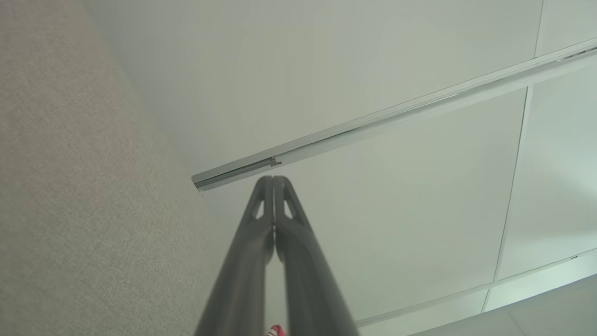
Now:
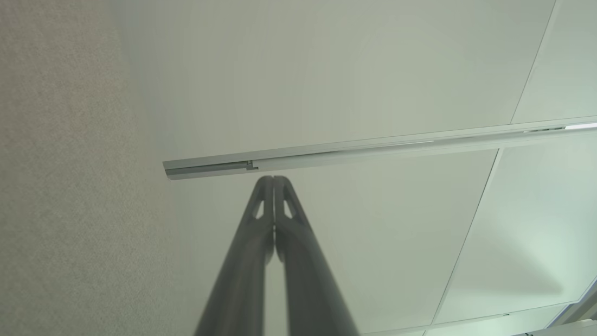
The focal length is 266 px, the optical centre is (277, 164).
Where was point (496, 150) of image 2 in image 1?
[525, 88]
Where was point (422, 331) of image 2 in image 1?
[485, 290]
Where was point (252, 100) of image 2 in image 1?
[261, 99]
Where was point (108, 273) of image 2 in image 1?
[162, 286]
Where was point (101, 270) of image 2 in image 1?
[155, 285]
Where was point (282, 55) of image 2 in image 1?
[279, 48]
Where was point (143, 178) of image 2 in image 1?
[176, 197]
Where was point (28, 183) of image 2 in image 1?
[77, 224]
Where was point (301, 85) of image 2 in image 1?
[305, 72]
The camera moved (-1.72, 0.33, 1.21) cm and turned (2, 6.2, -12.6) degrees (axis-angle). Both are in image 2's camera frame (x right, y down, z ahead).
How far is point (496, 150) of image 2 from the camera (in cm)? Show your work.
Same point in image 1: (525, 88)
Lens distortion: too large to triangulate
Depth ~ 86.7 cm
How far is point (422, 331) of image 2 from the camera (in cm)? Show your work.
Same point in image 1: (485, 290)
Lens distortion: too large to triangulate
Depth ~ 130.6 cm
